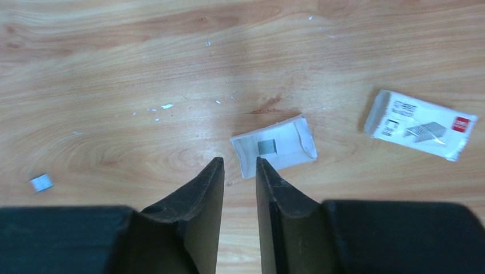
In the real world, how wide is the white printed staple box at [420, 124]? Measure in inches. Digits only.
1.1
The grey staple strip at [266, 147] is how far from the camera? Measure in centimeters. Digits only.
17.5
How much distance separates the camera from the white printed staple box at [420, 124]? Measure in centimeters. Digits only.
15.0
